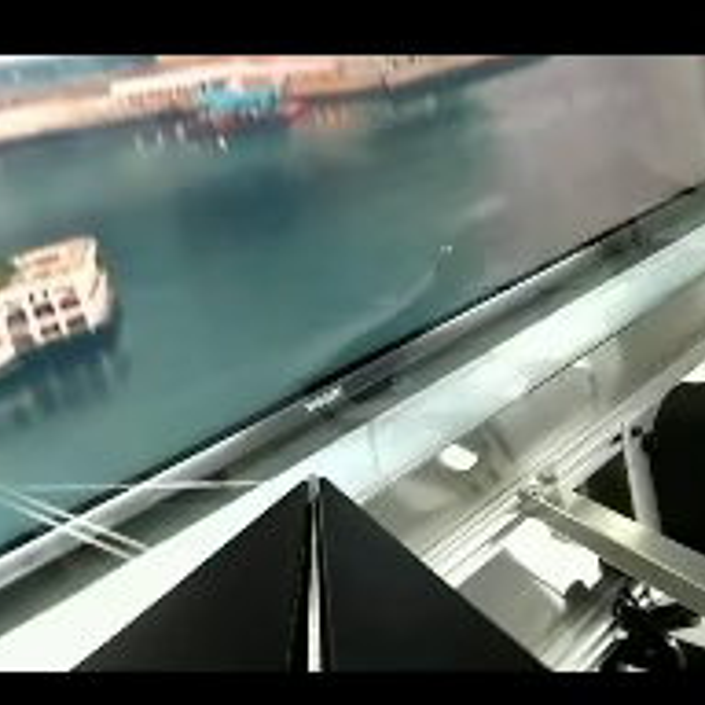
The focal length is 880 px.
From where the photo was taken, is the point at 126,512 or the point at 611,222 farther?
the point at 611,222

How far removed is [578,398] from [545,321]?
6.9cm

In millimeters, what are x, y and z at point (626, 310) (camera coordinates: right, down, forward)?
(204, -31, 670)

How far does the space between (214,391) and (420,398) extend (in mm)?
136

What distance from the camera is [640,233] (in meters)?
0.70

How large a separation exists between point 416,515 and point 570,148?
282 mm

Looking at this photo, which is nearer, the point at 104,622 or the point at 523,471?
the point at 104,622

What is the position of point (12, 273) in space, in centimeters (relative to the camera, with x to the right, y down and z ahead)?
(-14.0, -3.3, 35.9)

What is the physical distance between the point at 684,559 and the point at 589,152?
1.005 ft

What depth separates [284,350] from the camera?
1.510 ft

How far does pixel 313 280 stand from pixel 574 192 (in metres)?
0.25

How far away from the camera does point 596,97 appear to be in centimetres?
63.7

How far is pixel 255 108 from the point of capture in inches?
17.17

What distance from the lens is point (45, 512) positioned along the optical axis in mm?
374

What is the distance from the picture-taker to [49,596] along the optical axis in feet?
1.22

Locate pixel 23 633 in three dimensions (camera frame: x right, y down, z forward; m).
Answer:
(-0.136, 0.117, 0.356)

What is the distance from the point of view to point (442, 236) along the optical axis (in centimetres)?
54.0

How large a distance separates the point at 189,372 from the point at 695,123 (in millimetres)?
519

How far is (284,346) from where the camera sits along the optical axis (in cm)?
46.0

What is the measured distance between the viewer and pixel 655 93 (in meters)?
0.69
